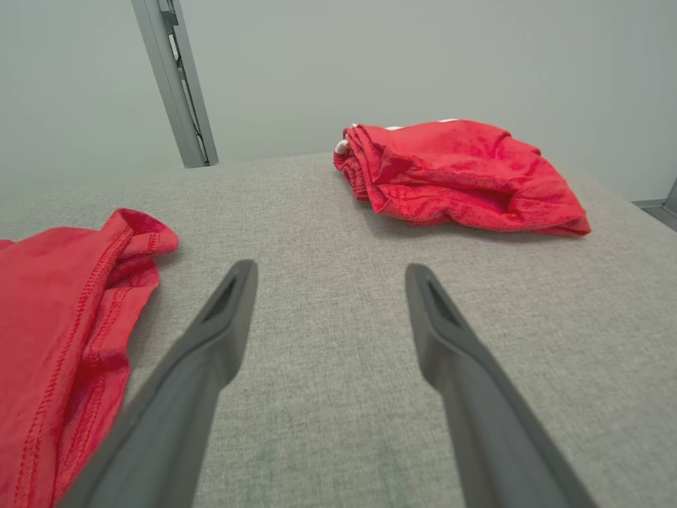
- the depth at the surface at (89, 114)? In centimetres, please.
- 59 centimetres.
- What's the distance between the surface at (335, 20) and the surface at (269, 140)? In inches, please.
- 8 inches.
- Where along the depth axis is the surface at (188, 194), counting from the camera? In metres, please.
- 0.33 metres.
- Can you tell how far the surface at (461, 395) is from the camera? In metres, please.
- 0.07 metres.
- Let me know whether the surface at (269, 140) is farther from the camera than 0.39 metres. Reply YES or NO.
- YES.
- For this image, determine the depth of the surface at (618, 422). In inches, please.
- 6 inches.
